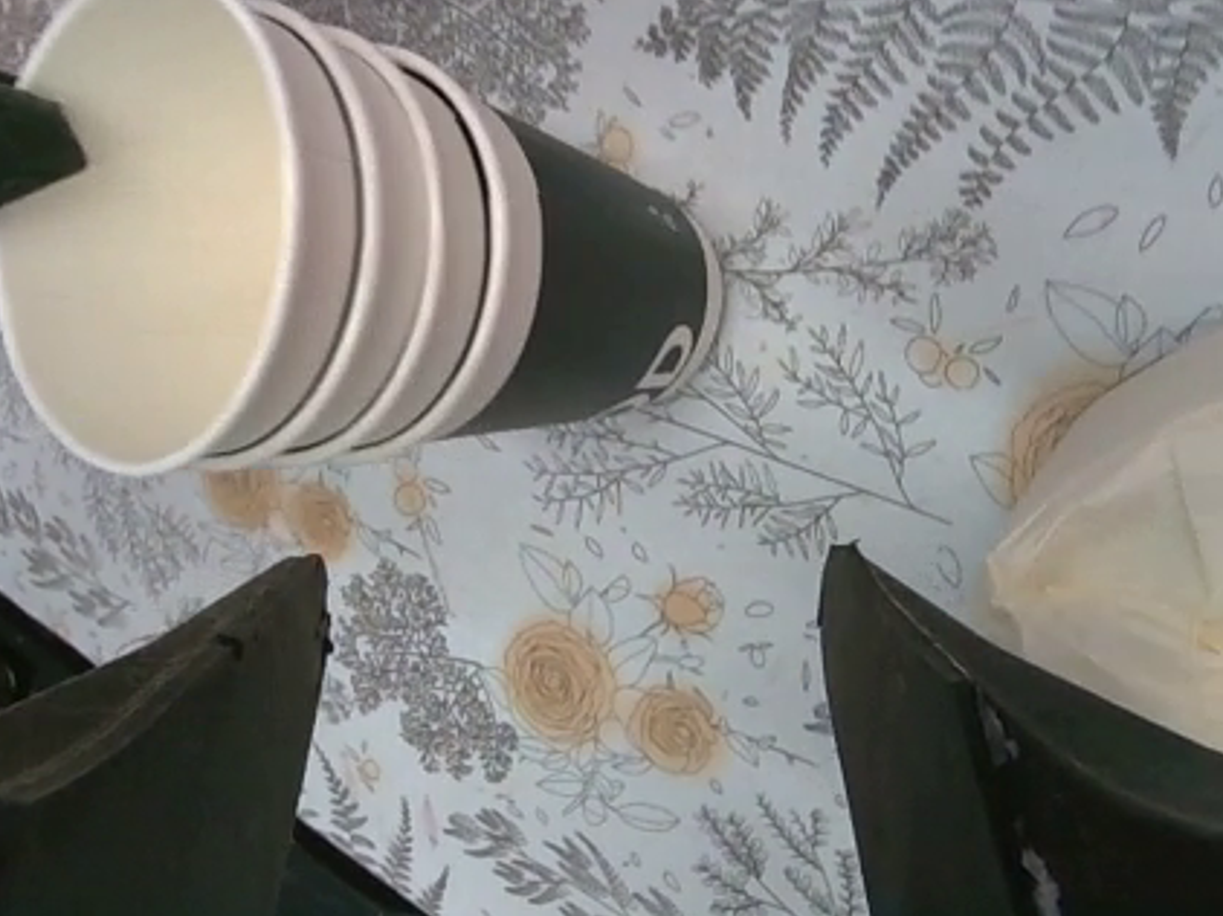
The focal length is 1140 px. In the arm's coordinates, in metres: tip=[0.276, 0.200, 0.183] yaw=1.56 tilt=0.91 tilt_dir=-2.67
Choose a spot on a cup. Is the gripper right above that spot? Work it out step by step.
Cup: at (172, 279)
Where the gripper would land: (914, 456)
Gap right in the image ≈ -0.107 m
Gap up in the image ≈ 0.042 m
Image right, in the arm's axes = (cos(yaw), sin(yaw)) = (cos(1.56), sin(1.56)) = (0.011, 1.000)
Image up, in the arm's axes = (-sin(yaw), cos(yaw)) = (-1.000, 0.011)
Move = gap right * image right + gap up * image up = -0.107 * (0.011, 1.000) + 0.042 * (-1.000, 0.011) = (-0.043, -0.107) m
Target = tip + move = (0.276, 0.200) + (-0.043, -0.107) = (0.233, 0.093) m
Length of the move = sqrt((-0.043)^2 + (-0.107)^2) = 0.115 m
Lined up (within 0.02 m)? 0.115 >= 0.02, so no
